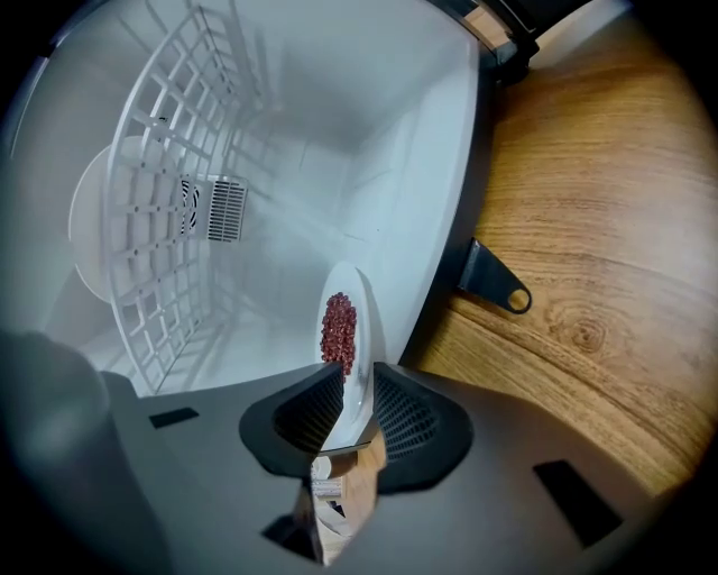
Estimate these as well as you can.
What distance is the spot at (x=427, y=334) from the camera at? 10.7 centimeters
How much distance separates the camera from the spot at (x=511, y=201)? 8.6 centimeters
Which has the larger depth value, the spot at (x=436, y=310) or the spot at (x=447, y=209)? The spot at (x=436, y=310)
I'd like the distance from the camera to the spot at (x=503, y=322). 8.7 centimeters
I'd like the distance from the camera to the spot at (x=424, y=295). 9.3 centimeters
